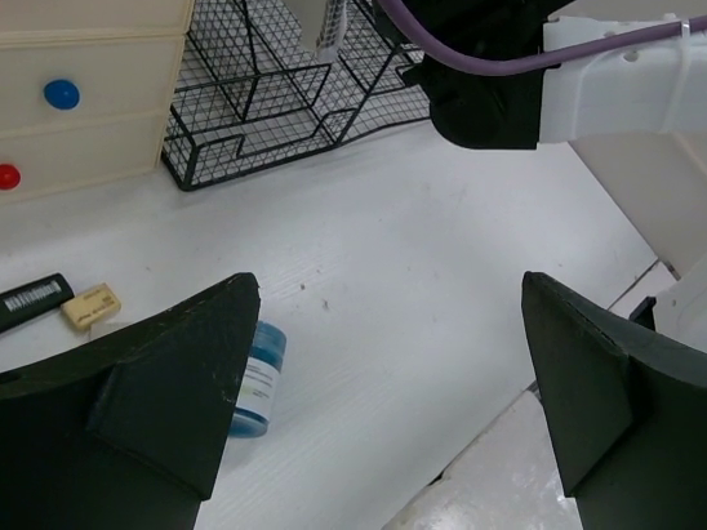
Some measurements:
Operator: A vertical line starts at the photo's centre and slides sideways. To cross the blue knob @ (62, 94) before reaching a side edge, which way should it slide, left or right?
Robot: left
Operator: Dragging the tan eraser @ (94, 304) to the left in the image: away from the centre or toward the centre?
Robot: away from the centre
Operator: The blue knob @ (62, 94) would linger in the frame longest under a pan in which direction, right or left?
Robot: left
